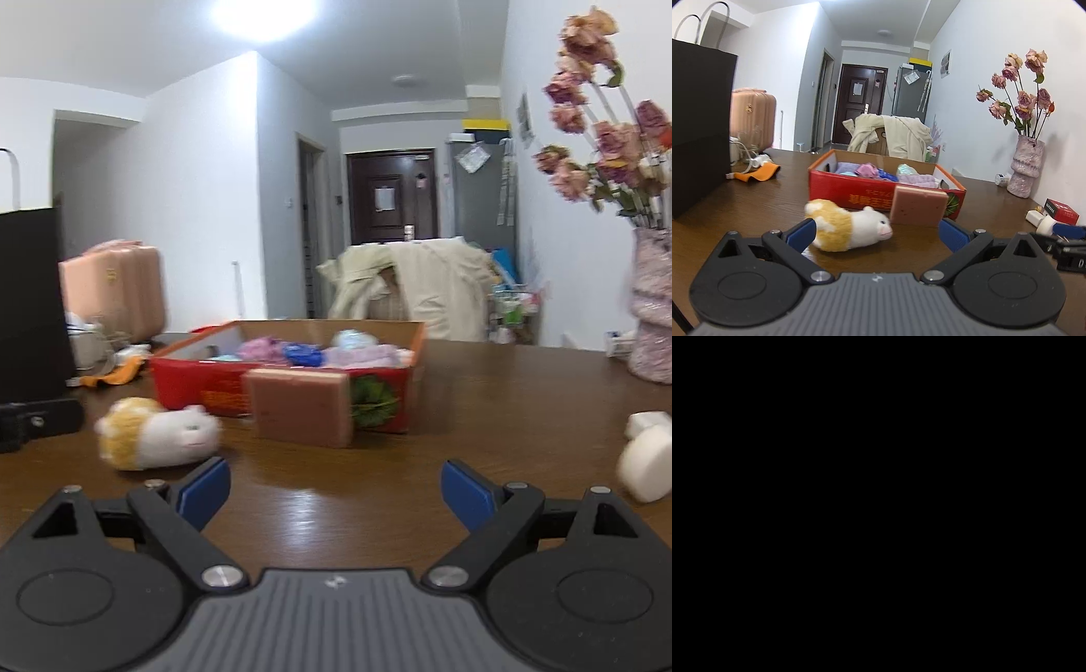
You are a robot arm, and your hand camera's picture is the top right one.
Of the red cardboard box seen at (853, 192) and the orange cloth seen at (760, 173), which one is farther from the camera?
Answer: the orange cloth
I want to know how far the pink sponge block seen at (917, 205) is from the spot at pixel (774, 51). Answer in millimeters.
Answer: 3279 millimetres
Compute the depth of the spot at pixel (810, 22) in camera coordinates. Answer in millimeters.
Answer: 2180 millimetres
